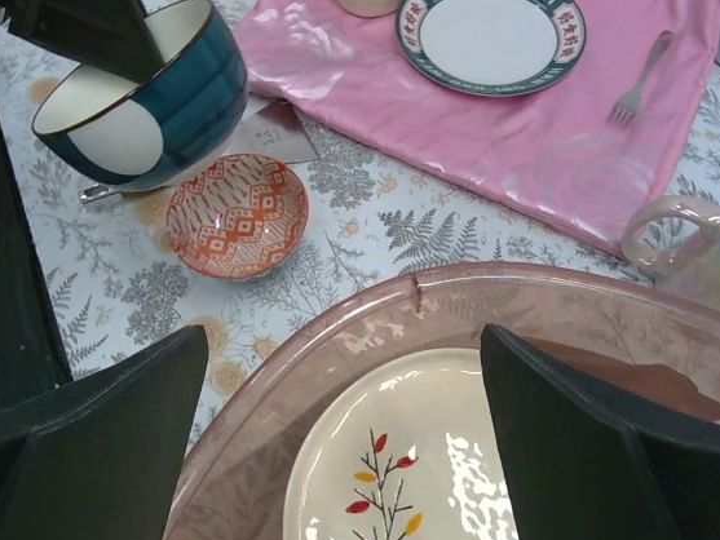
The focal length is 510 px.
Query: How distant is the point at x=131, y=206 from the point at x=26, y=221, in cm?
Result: Close to 10.4 centimeters.
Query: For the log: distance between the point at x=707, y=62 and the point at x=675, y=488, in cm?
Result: approx 60.9 centimeters
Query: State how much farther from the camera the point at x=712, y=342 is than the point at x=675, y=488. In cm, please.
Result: Around 20.4 centimeters deeper.
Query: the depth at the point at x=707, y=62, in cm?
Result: Maybe 52.4 centimeters.
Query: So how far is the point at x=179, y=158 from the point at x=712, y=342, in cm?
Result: Approximately 28.9 centimeters.
